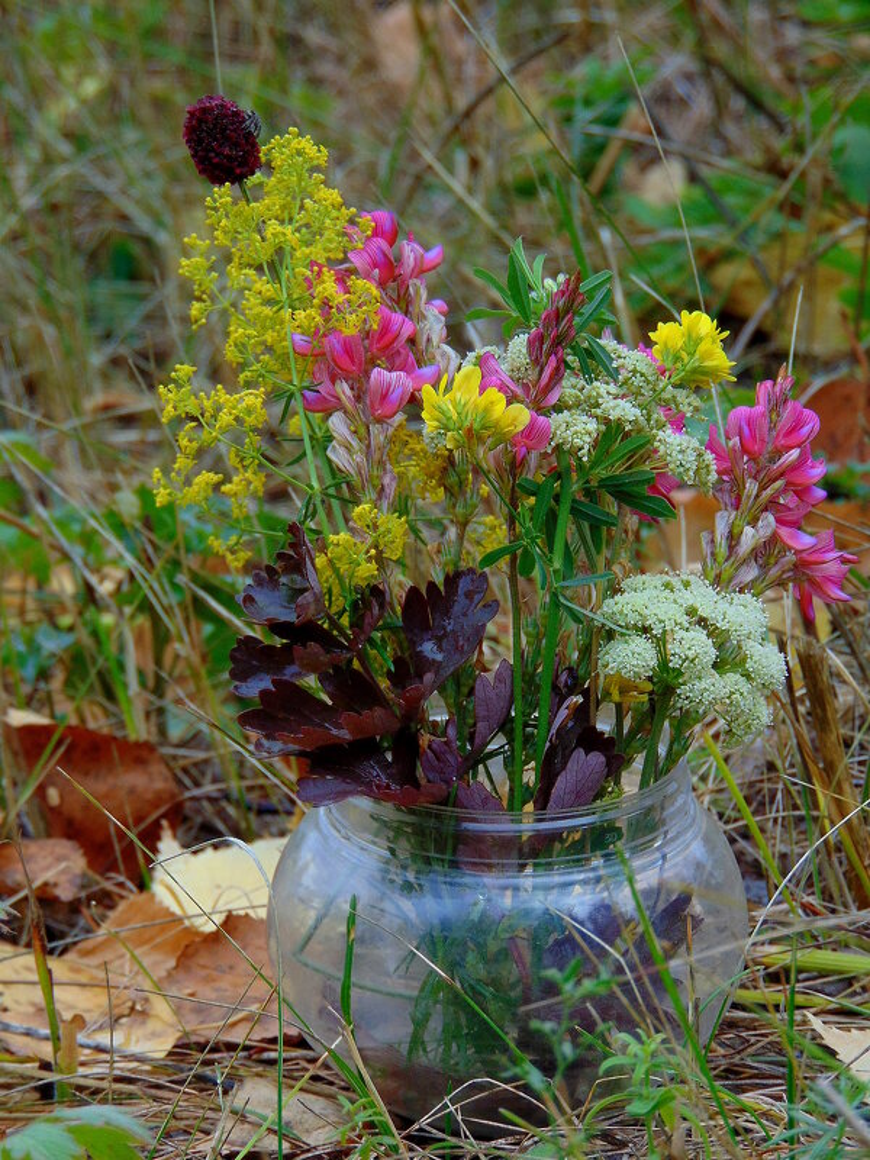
Input: The jar neck near 527,828 from the bouquet of wildflowers near 470,503, distance?
Output: 7.7 cm
Input: The green stem near 553,606 from the clear glass vase near 505,938, distance?
Output: 8.0 cm
Input: The jar rim near 540,817 from the yellow flower cluster near 260,312, distance?
Output: 13.4 cm
